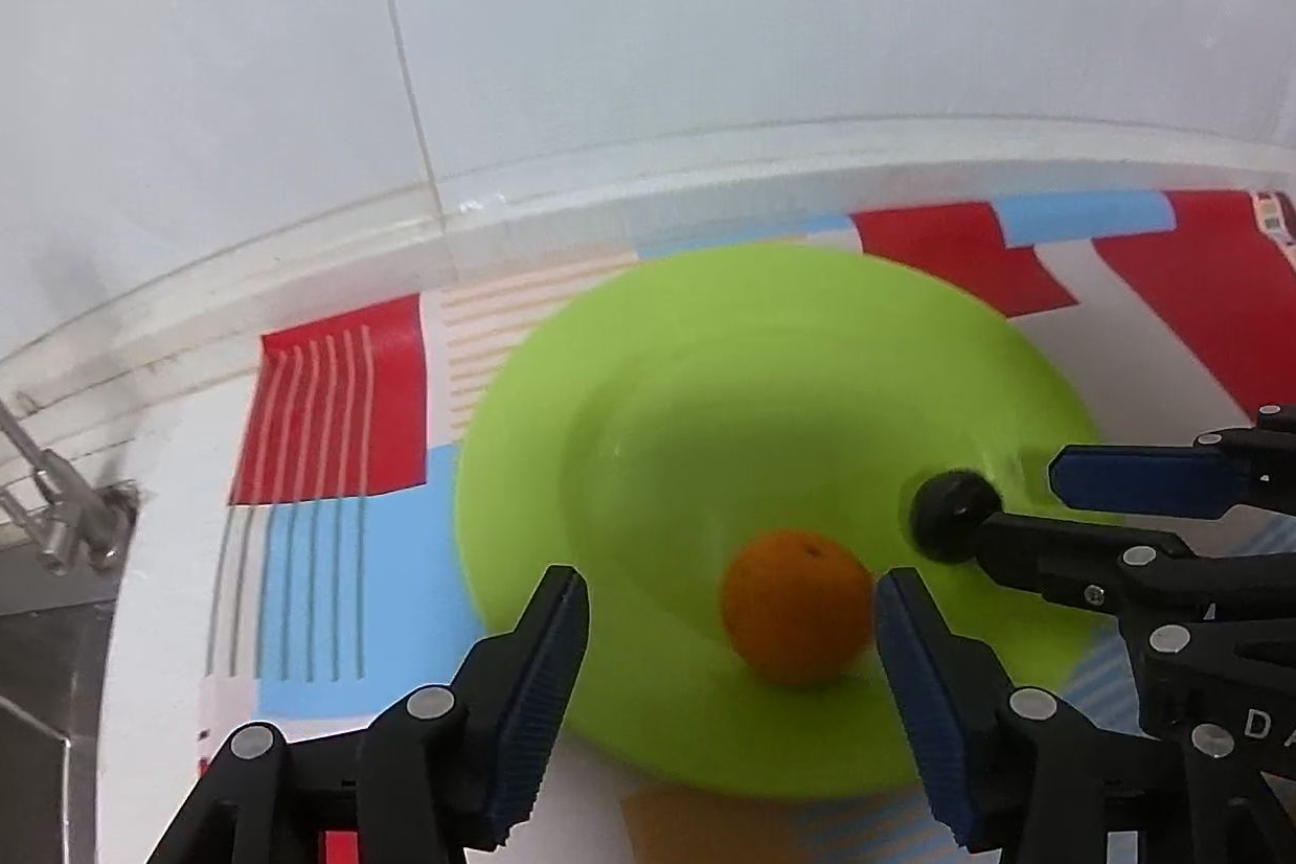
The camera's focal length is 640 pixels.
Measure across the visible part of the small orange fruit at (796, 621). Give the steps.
True span ≈ 4.0 cm
Endpoints: (796, 530), (796, 686)
Span in pixels = 686 − 530 = 156 px
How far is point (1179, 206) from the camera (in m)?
0.341
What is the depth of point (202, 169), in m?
0.195
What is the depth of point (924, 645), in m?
0.091
